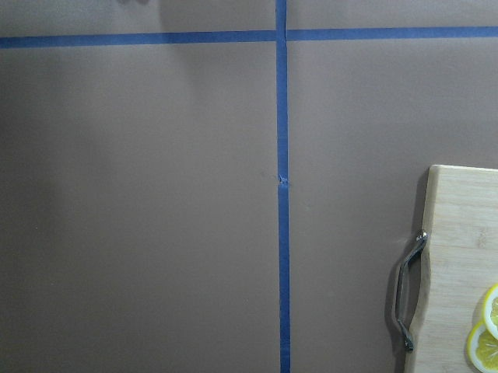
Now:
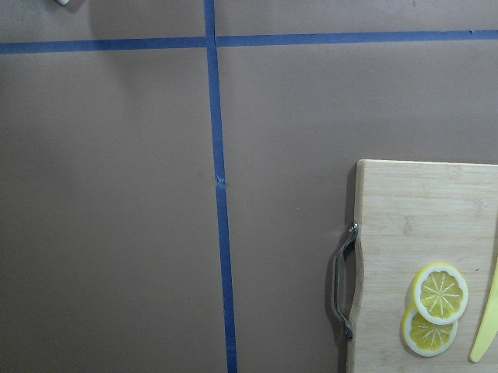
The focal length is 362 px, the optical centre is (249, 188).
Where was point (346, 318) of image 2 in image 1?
[407, 329]
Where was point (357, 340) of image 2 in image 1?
[418, 353]
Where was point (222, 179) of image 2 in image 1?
[285, 179]
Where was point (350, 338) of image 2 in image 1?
[410, 350]
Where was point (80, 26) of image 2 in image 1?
[150, 18]
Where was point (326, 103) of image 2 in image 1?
[400, 103]
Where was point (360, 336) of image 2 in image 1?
[421, 350]
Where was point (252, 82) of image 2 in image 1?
[322, 79]
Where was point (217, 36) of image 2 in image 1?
[288, 29]
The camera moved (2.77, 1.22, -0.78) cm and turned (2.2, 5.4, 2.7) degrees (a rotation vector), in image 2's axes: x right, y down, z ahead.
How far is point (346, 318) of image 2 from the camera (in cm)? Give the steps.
Same point in image 1: (407, 329)
Lens distortion: small
Without the rotation = (407, 329) rotated by (-2.2, -5.4, -2.7) degrees = (376, 333)
Parallax in x = 376 - 346 = 30 px
Pixels from centre = 376 - 249 = 127 px
Depth = (focal length × move right - pixels from centre × move ahead) / parallax = (362 × 2.77 - 127 × (-0.78)) / 30 = (1002.74 - (-99.06)) / 30 = 1101.8 / 30 = 36.7 cm
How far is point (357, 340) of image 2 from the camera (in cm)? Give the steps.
Same point in image 1: (418, 353)
Lens distortion: small
Without the rotation = (418, 353) rotated by (-2.2, -5.4, -2.7) degrees = (388, 356)
Parallax in x = 388 - 357 = 31 px
Pixels from centre = 388 - 249 = 139 px
Depth = (focal length × move right - pixels from centre × move ahead) / parallax = (362 × 2.77 - 139 × (-0.78)) / 31 = (1002.74 - (-108.42)) / 31 = 1111.16 / 31 = 35.8 cm
